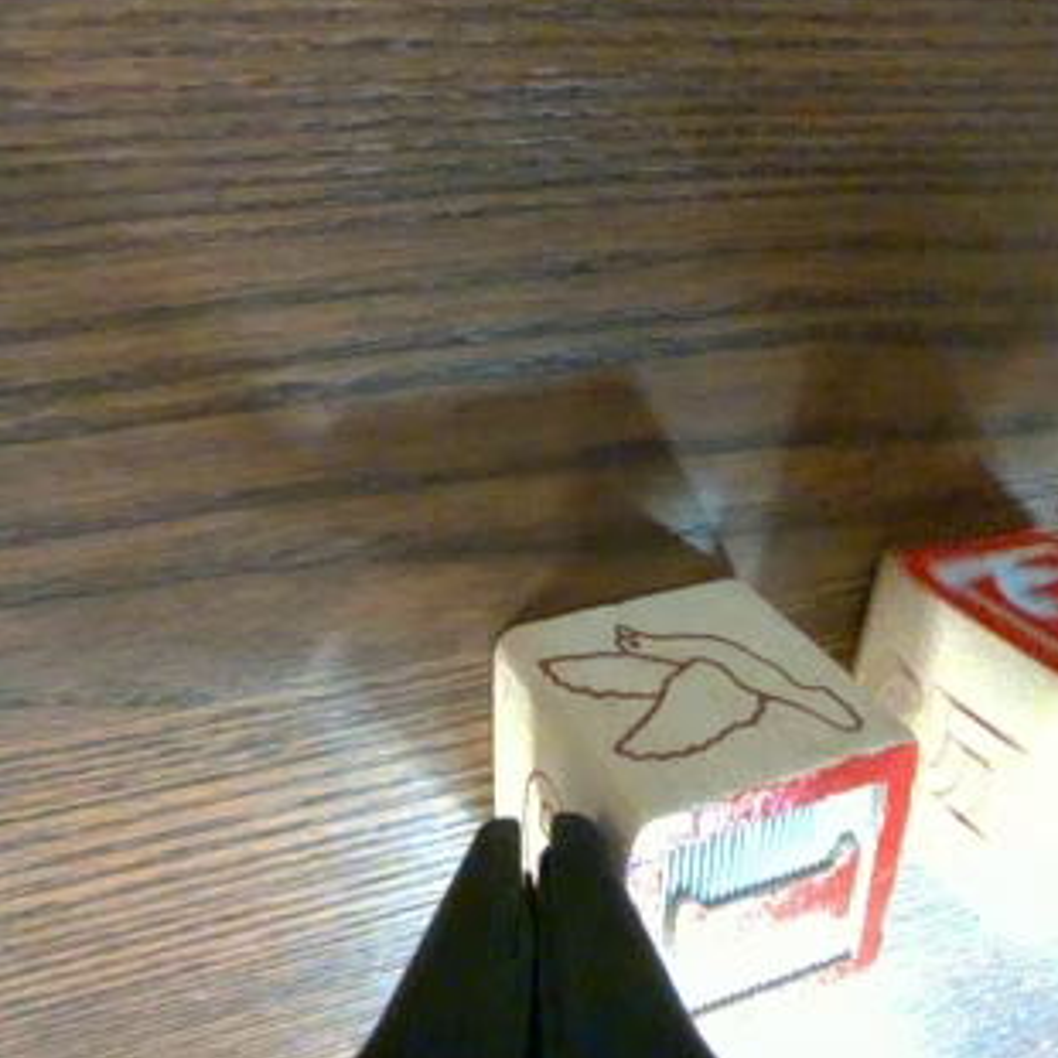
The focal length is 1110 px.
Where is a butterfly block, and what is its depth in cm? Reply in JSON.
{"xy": [691, 732], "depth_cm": 10.1}
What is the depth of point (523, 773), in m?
0.11
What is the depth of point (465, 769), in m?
0.12
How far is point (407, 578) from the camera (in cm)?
10.7
